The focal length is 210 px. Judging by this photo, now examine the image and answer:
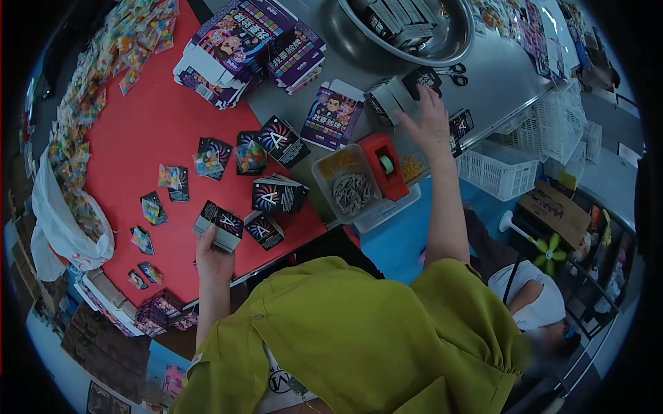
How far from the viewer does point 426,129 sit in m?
0.320

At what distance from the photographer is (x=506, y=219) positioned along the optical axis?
161.5 centimetres

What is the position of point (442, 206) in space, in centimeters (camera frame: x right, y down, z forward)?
(19.5, -0.2, 32.5)

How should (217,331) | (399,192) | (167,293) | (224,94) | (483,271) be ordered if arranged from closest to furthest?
(217,331)
(224,94)
(399,192)
(167,293)
(483,271)

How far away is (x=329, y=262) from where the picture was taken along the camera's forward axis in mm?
434

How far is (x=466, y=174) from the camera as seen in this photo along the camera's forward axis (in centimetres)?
101.9

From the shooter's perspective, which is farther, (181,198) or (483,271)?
(483,271)

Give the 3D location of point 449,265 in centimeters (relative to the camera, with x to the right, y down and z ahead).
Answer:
(16.8, 8.1, 25.2)

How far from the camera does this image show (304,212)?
1.612 ft

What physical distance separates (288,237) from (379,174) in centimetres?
25.9

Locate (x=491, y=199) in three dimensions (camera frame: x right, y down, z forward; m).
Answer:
(1.454, -0.069, 1.476)

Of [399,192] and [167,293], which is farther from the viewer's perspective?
[167,293]

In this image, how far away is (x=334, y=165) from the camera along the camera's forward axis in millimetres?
461

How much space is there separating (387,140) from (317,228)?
26.1cm

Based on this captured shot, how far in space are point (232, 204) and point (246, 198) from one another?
0.038 meters

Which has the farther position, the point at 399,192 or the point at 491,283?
the point at 491,283

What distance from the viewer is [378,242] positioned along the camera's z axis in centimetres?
127.5

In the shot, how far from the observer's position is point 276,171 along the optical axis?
1.469ft

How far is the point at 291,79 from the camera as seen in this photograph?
1.027 ft

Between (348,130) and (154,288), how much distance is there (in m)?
0.781

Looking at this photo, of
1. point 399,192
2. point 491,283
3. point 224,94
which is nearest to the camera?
point 224,94

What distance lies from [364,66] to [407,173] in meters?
0.291

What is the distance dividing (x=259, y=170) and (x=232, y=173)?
0.201 feet
